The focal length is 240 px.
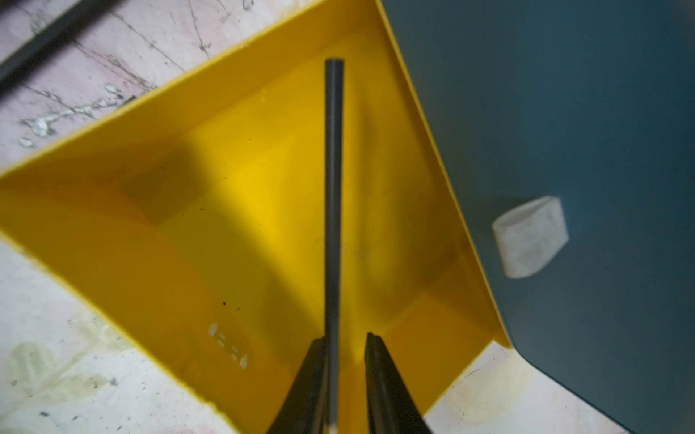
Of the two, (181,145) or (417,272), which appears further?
(417,272)

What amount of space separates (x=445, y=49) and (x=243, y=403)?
0.143m

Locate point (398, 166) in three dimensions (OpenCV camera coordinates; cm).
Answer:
(3.9, -3.0, 17.4)

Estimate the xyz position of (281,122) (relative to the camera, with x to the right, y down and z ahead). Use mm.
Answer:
(-36, -49, 142)

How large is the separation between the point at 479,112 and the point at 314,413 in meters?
0.092

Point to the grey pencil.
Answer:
(333, 188)

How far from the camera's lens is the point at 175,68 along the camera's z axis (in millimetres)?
126

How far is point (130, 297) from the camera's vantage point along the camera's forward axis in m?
0.083

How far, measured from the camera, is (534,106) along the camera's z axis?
61mm

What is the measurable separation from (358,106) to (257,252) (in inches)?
4.19

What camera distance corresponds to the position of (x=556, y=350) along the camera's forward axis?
10.3cm

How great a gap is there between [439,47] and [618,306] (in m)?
0.088

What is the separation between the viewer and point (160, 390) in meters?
0.142

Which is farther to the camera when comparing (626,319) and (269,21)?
(269,21)

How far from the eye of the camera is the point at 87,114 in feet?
0.380

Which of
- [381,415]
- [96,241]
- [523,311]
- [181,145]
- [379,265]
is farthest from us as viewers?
[379,265]

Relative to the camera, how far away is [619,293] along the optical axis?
0.223 ft

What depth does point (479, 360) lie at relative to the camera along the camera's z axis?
246 mm
